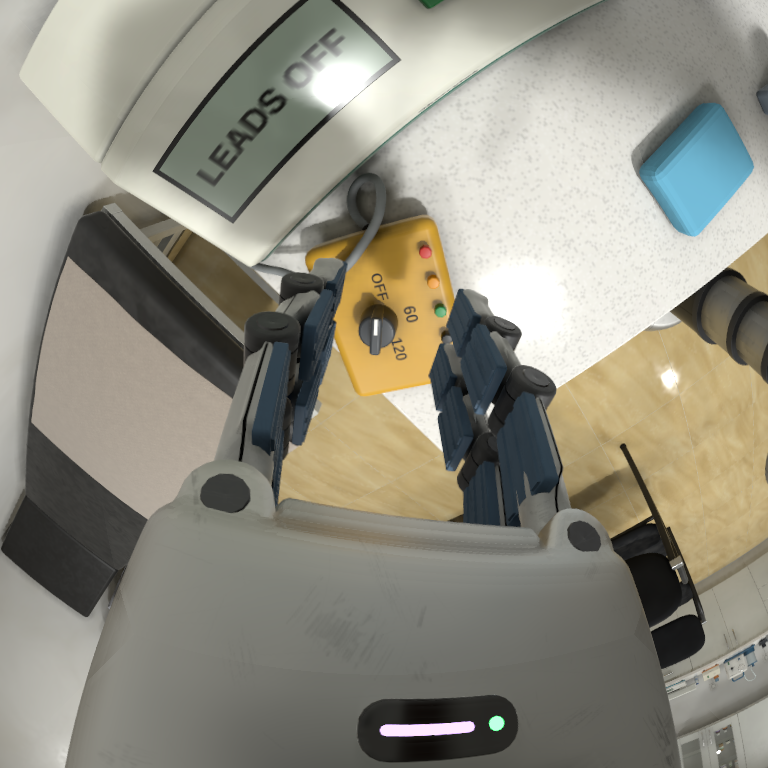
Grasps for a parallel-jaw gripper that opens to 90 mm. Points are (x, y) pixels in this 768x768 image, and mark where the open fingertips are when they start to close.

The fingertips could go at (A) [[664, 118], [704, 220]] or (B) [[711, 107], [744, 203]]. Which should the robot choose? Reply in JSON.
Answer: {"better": "A", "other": "finger_hits_object"}

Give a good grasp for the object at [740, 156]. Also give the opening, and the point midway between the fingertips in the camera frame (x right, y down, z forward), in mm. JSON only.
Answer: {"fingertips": [[642, 141], [681, 242]], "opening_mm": 86, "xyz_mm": [209, -142, 193]}

